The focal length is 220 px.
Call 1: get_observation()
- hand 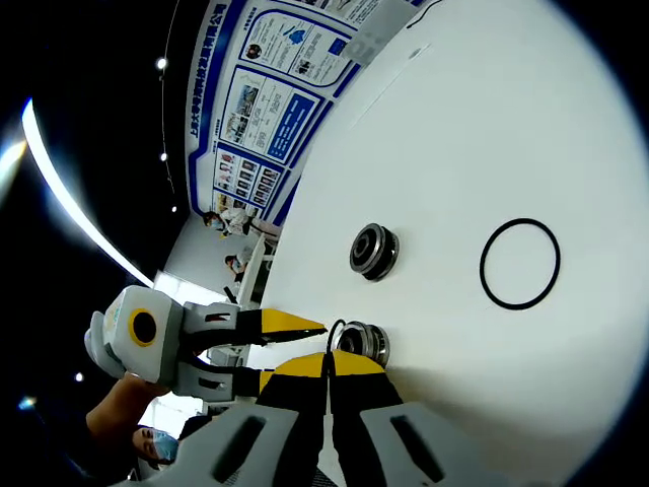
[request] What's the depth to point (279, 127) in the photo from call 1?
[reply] Looks like 86.9 inches.
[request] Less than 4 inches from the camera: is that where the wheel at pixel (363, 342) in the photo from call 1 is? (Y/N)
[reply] N
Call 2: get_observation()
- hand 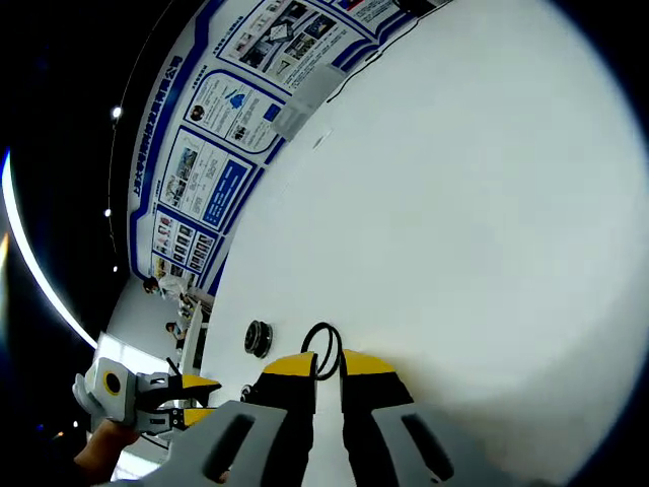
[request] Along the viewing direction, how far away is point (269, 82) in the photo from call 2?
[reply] I'd estimate 59.3 inches.
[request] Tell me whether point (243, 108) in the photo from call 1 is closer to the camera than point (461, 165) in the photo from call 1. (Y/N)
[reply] N
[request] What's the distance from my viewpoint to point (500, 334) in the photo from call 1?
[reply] Point (500, 334) in the photo from call 1 sits about 2.6 inches away.
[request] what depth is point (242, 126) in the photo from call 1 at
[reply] Its depth is about 86.1 inches.
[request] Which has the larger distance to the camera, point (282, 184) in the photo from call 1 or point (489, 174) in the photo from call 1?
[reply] Point (282, 184) in the photo from call 1 is the more distant one.
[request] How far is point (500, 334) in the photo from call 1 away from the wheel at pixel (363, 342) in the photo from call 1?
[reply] Around 3.2 inches.
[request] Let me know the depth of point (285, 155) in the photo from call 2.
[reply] Approximately 32.5 inches.
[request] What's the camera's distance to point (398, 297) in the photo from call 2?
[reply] Close to 4.6 inches.
